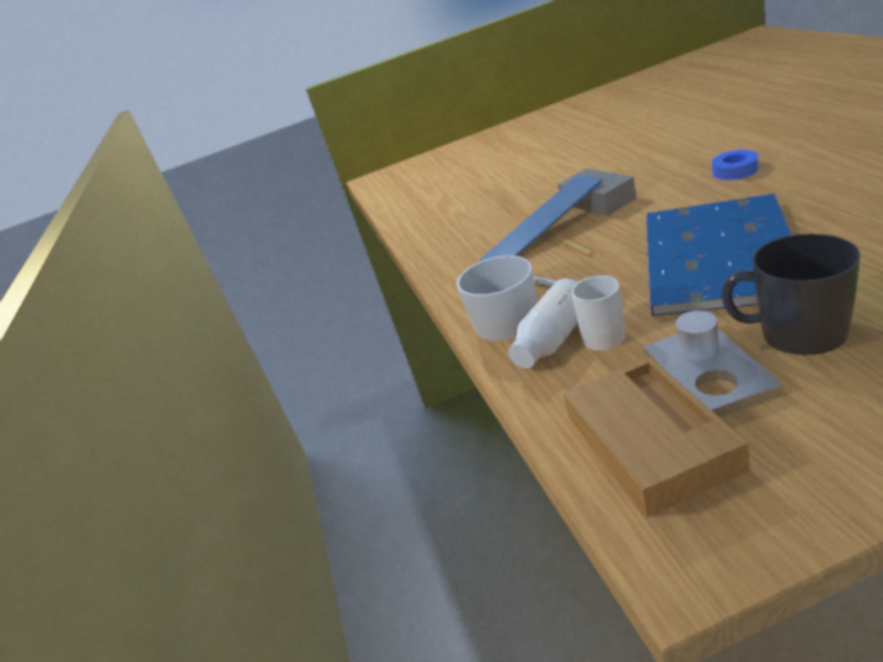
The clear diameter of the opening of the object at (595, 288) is 2 inches.
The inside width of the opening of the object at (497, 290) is 3 inches.
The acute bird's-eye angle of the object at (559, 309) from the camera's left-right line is 54°.
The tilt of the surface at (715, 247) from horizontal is 0°.
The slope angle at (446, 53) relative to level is 90°.
